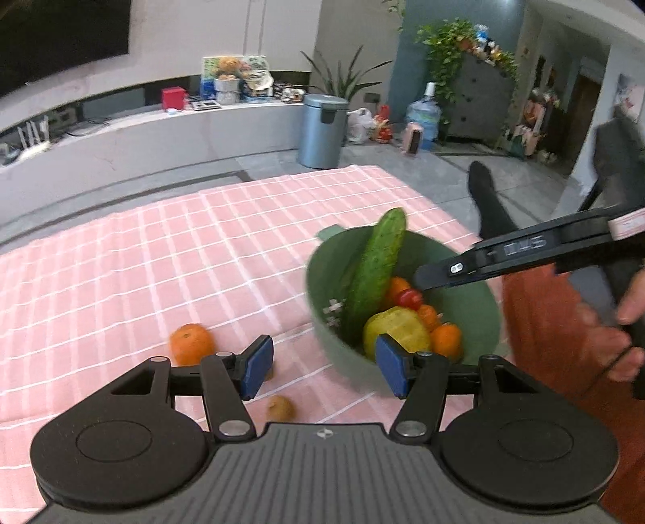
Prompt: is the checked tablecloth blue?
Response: No, the checked tablecloth is pink with white lines.

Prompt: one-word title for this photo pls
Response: Produce

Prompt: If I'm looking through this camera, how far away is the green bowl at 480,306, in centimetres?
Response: About 28.8 cm.

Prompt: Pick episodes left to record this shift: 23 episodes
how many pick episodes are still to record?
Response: 23 episodes

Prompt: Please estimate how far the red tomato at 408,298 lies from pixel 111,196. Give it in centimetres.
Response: About 152.2 cm.

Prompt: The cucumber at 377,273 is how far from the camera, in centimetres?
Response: About 29.4 cm.

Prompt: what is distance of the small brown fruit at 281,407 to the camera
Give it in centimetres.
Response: About 22.5 cm.

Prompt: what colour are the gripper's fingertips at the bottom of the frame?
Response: dark blue

